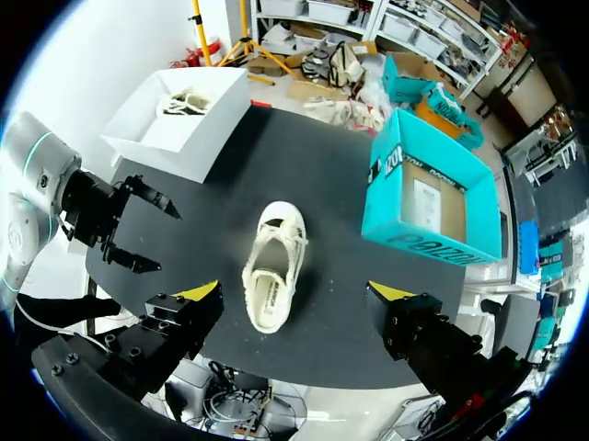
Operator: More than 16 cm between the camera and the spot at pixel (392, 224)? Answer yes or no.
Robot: Yes
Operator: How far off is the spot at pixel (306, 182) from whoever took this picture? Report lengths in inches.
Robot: 18 in
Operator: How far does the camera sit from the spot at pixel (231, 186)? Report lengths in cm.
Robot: 44 cm
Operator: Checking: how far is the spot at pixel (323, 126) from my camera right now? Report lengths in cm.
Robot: 51 cm
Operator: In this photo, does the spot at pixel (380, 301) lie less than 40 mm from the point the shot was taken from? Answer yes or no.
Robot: No
